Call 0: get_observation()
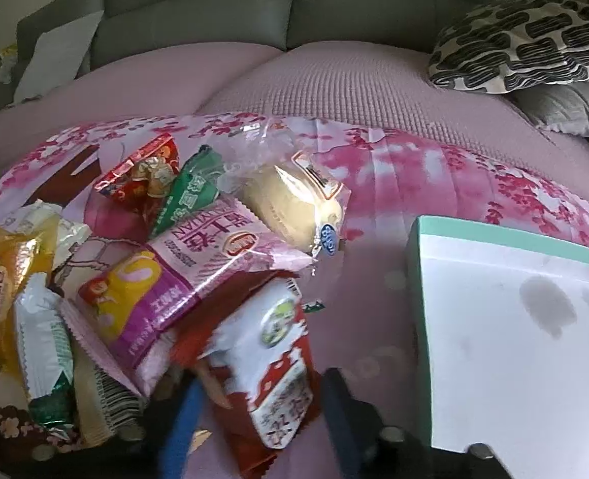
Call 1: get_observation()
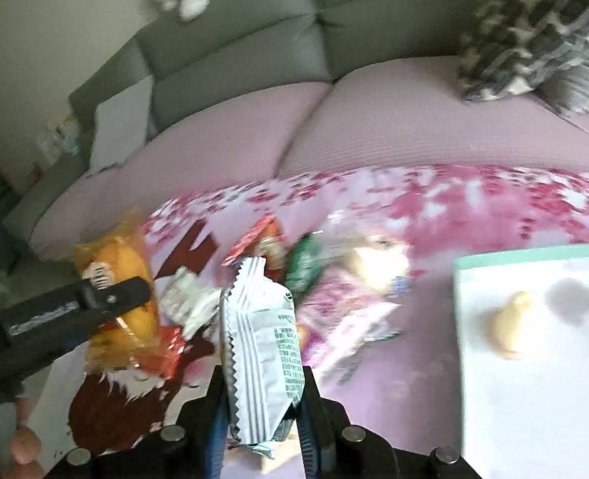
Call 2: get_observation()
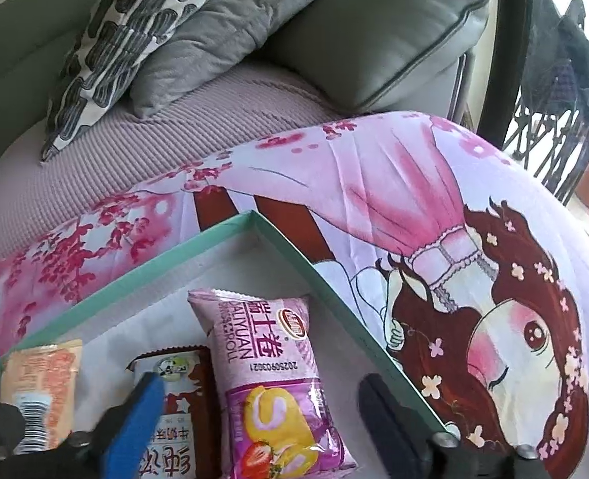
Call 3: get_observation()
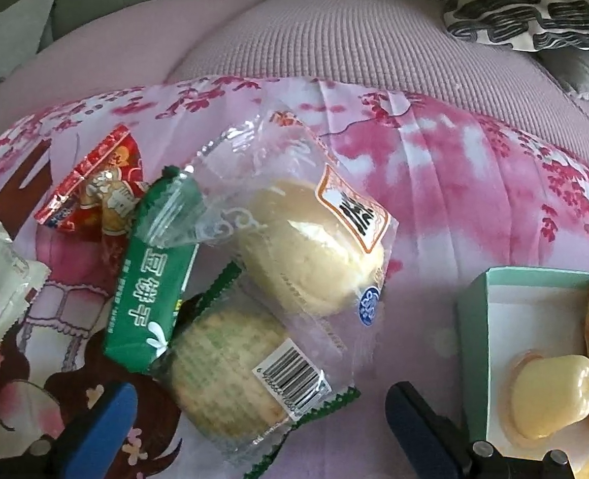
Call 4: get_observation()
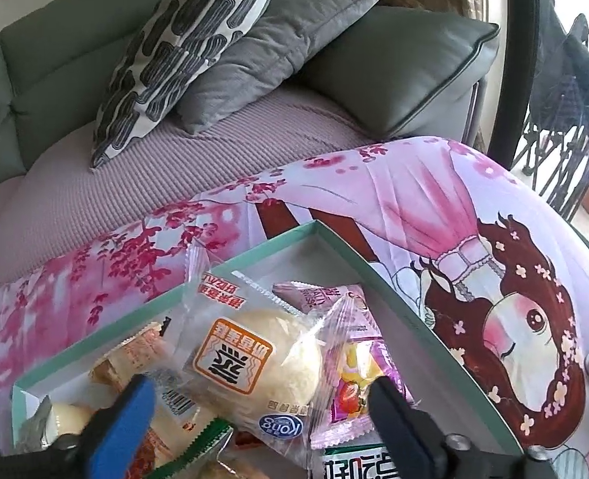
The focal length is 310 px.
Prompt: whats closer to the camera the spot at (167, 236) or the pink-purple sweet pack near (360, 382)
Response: pink-purple sweet pack near (360, 382)

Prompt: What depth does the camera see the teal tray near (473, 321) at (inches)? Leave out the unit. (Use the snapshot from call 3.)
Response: 4.3

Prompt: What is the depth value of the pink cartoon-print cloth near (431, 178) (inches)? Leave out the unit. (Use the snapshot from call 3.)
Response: 6.8

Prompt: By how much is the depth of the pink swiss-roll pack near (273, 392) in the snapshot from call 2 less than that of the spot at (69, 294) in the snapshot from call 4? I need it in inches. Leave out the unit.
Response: 5.6

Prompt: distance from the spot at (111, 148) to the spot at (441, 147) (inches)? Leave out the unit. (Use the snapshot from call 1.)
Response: 49.3

